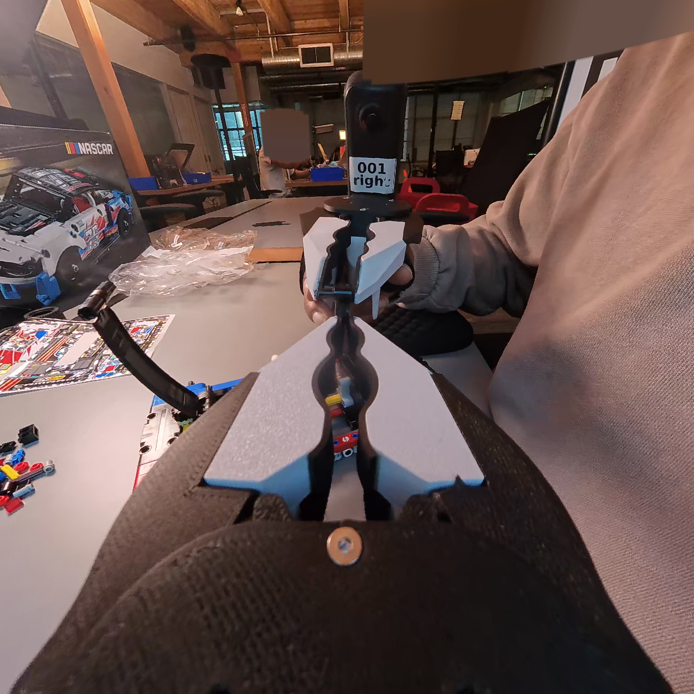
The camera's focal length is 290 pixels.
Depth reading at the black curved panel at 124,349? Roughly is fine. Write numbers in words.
Sixteen centimetres
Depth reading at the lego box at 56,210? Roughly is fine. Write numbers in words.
Forty-eight centimetres
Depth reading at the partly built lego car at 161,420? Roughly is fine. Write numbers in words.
Twenty-one centimetres
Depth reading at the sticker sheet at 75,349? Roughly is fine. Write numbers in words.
Thirty-nine centimetres
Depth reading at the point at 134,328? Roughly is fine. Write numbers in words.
Forty-four centimetres
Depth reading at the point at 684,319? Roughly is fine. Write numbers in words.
Thirteen centimetres
